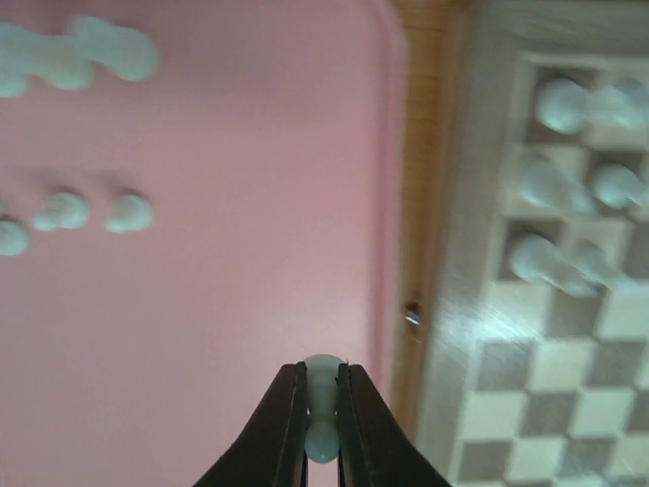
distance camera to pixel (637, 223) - 17.6 centimetres.
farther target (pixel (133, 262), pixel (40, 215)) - Pixel (133, 262).
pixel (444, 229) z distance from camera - 17.2 centimetres.
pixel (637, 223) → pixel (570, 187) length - 4.2 centimetres.
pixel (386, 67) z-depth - 16.3 centimetres.
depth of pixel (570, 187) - 16.5 centimetres.
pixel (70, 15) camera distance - 15.0 centimetres.
